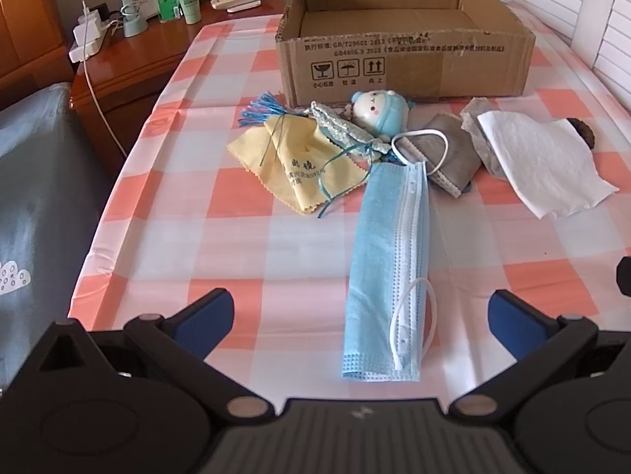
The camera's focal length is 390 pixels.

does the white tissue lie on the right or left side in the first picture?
Right

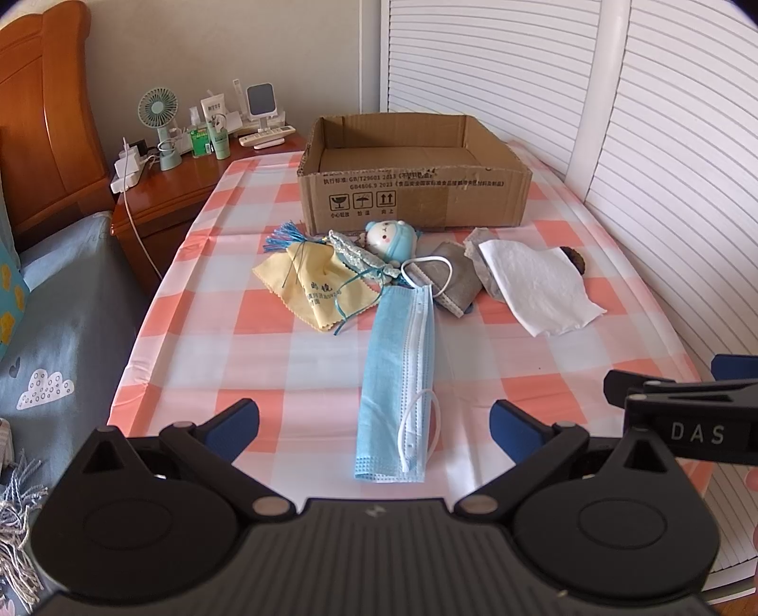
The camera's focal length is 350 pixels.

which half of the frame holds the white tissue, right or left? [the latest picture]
Right

